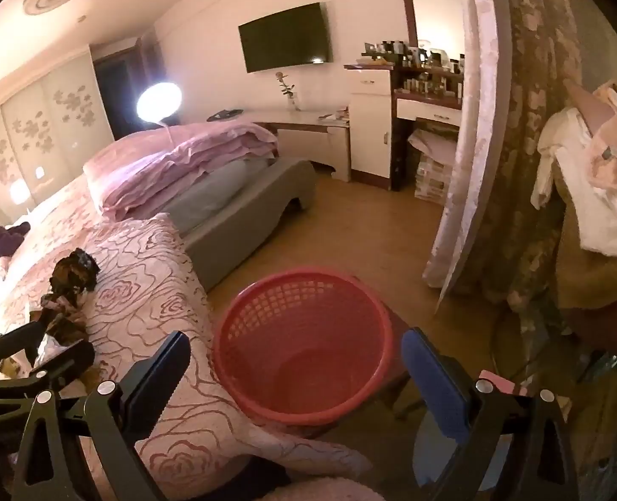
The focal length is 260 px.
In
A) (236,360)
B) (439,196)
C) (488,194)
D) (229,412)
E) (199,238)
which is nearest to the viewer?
(229,412)

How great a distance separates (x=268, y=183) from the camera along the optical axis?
47.24 inches

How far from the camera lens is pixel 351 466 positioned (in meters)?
0.269

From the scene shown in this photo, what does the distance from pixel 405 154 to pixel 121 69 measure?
388.7 centimetres

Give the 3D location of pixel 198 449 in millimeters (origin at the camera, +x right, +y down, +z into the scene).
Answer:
(-85, 157, 148)

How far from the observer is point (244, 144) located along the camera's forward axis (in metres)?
1.148

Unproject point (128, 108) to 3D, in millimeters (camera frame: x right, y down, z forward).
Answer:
(-2546, -2101, 2691)

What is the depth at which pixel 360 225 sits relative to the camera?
4.417ft

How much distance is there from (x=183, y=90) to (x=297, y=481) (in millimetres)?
4007

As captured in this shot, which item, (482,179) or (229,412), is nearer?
(229,412)

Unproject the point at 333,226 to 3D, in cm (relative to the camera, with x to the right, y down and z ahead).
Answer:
(13.0, -12.6, 135.4)

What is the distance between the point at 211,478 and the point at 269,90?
262.2 cm

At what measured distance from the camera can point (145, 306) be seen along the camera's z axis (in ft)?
0.883

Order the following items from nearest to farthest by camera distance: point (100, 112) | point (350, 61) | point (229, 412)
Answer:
1. point (229, 412)
2. point (350, 61)
3. point (100, 112)

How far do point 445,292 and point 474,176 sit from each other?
368 millimetres

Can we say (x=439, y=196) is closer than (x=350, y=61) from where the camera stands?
Yes

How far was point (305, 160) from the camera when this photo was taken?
1341mm

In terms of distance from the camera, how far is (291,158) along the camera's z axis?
1.349 metres

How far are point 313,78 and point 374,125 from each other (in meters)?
0.870

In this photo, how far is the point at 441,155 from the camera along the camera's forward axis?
1288mm

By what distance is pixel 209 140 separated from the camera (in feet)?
3.293

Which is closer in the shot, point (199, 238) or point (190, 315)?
point (190, 315)

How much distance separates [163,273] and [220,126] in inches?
41.94
